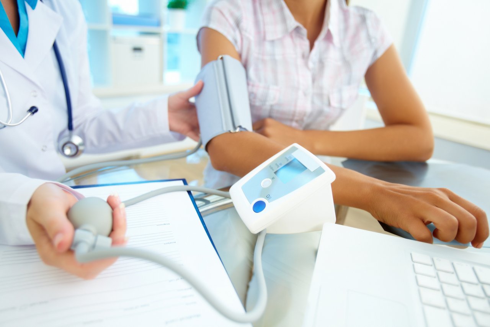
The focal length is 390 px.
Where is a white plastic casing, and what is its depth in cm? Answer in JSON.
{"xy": [292, 197], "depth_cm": 45.6}
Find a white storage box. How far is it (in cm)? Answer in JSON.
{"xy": [136, 61], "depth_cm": 176.8}
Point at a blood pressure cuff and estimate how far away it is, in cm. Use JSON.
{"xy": [223, 98], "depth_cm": 63.8}
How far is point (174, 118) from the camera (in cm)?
74.3
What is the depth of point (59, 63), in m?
0.665
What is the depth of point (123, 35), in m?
1.701
